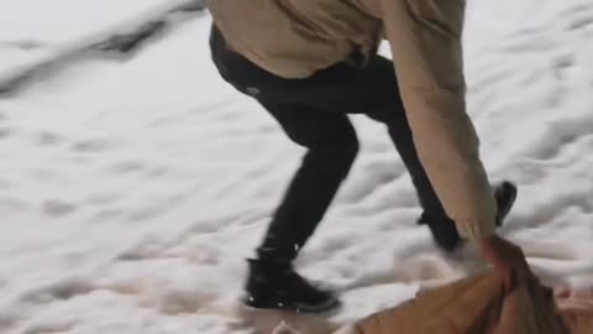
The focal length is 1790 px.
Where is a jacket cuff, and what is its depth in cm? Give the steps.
Pixel: (475, 229)
Opposite edges: (456, 226), (494, 229)
Apparent size = √((494 − 456)² + (229 − 226)²) = 38 px
Physical size ≈ 10.2 cm
Depth = focal length × physical size ÷ apparent size = 1790 × 10.2 ÷ 38 = 480.5 cm
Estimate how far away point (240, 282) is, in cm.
569.6
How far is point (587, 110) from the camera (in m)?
6.670
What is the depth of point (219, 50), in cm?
533.8
